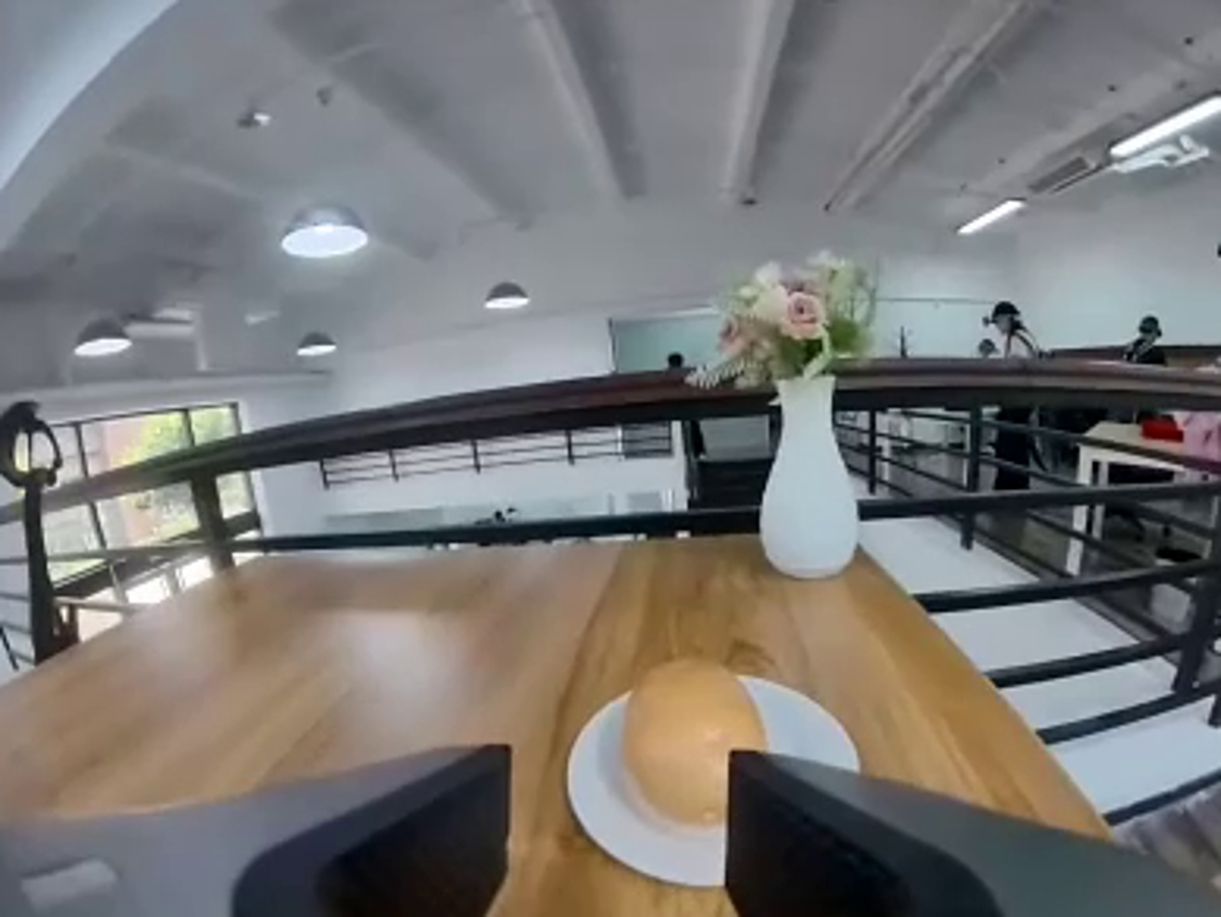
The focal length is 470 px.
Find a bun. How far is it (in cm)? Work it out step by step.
Position in the image: (692, 714)
Opposite edges: (647, 807), (727, 671)
Apparent size = sqrt((727 - 647)^2 + (807 - 671)^2) = 158 px
Actual size ≈ 7.6 cm
Distance from the camera = focal length * actual size / apparent size = 470 * 7.6 / 158 = 22.6 cm
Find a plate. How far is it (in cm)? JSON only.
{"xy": [663, 849], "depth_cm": 19.3}
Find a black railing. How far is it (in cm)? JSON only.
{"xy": [971, 469], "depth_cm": 201.9}
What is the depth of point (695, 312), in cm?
533.6
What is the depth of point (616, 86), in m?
3.158
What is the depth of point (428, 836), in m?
0.064
